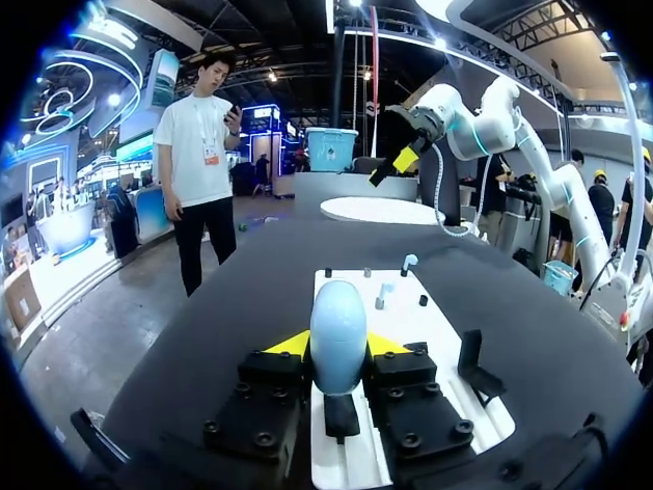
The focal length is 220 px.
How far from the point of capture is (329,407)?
0.107 meters

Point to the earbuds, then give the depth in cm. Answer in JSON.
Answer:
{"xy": [382, 296], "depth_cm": 24.6}

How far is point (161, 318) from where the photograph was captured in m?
1.110

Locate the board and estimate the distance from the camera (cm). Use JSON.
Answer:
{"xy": [430, 327], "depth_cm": 21.0}

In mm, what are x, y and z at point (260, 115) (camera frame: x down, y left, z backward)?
(-3420, 1792, -4880)

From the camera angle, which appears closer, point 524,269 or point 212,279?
point 212,279

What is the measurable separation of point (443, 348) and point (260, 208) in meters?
4.107

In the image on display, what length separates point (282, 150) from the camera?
5212 mm

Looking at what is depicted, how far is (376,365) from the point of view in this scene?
0.242 feet

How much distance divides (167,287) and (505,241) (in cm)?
313.3

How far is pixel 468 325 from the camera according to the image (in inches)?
8.26

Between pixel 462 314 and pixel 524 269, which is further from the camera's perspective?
pixel 524 269

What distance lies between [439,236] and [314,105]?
20.126 ft

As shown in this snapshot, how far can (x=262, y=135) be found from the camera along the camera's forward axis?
16.469 feet

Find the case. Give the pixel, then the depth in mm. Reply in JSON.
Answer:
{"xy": [337, 334], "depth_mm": 79}

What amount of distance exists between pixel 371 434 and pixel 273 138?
591.6cm

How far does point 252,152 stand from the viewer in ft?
16.725

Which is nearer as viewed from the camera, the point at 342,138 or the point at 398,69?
the point at 342,138

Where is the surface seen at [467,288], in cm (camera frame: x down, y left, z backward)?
(6.8, -22.6, -29.3)

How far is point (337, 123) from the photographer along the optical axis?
8.693 feet
